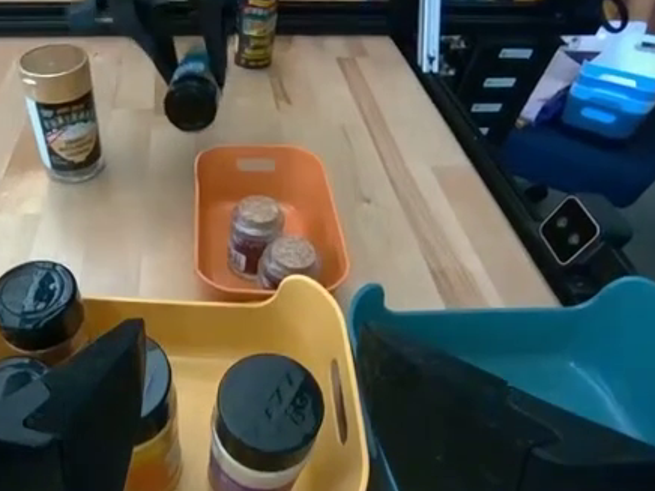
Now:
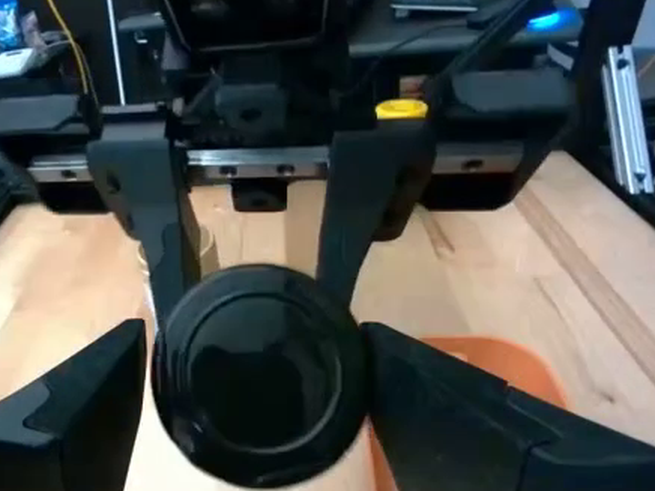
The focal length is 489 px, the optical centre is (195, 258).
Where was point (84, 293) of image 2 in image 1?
out of view
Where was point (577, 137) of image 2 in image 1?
[396, 24]
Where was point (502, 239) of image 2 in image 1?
[327, 98]
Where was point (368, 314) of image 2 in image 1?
[215, 146]
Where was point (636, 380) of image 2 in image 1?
[386, 191]
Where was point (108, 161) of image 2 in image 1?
out of view
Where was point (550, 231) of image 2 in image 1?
[362, 95]
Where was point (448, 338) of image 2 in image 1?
[262, 147]
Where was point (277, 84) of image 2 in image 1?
out of view
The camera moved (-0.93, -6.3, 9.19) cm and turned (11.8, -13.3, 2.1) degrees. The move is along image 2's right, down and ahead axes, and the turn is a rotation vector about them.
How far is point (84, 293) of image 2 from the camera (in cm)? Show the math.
Match in image 1: out of view, so can't triangulate
Depth ~ 50.8 cm
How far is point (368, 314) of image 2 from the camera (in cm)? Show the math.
Match in image 1: (215, 146)
Lens distortion: small
Corrected for the turn = (215, 146) rotated by (-11.8, 13.3, -2.1) degrees = (328, 244)
Shift in y = 244 - 314 = -70 px
Pixels from centre = 244 - 258 = -14 px
Depth = (focal length * move down - pixels from centre * move ahead) / shift = (489 * (-6.3) - (-14) * 9.19) / (-70) = (-3080.7 - (-128.66)) / (-70) = -2952.04 / (-70) = 42.2 cm
